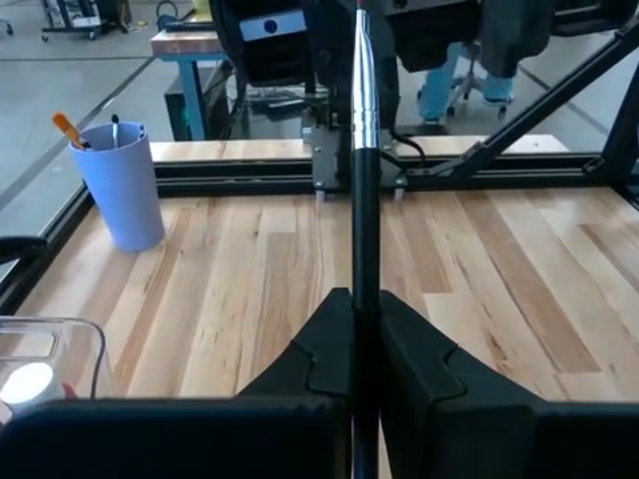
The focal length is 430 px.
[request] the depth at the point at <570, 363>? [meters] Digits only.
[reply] 0.367
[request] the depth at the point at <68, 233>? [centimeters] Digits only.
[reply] 52.3
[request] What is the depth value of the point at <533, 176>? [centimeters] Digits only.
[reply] 60.2
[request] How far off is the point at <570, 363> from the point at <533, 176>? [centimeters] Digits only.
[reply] 31.7
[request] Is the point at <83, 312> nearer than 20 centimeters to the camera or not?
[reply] no
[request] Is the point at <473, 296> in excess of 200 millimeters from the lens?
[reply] yes
